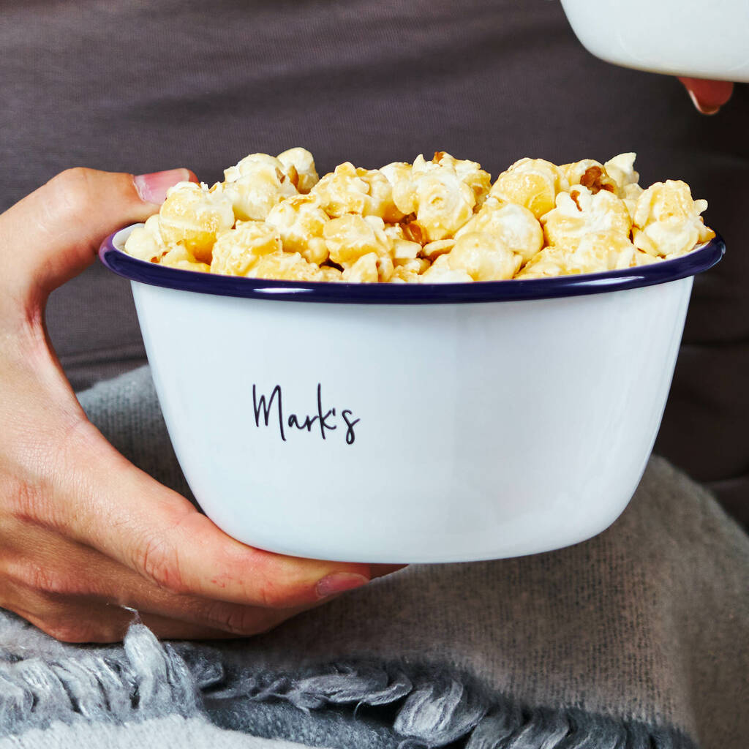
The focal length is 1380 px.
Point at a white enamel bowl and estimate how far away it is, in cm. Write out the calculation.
Position in the image: (414, 404)
Opposite edges: (162, 404), (661, 404)
Size in pixels = 661 - 162 = 499 px
Physical size ~ 12.9 cm
Distance = focal length * physical size / size in pixels = 1380 * 12.9 / 499 = 35.7 cm
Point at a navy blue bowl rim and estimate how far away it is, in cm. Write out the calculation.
Position in the image: (409, 292)
Opposite edges: (113, 271), (723, 252)
Size in pixels = sqrt((723 - 113)**2 + (271 - 252)**2) = 610 px
Physical size ~ 14.8 cm
Distance = focal length * physical size / size in pixels = 1380 * 14.8 / 610 = 33.5 cm
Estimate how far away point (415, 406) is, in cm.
34.6
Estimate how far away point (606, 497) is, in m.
0.386
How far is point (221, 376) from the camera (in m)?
0.358
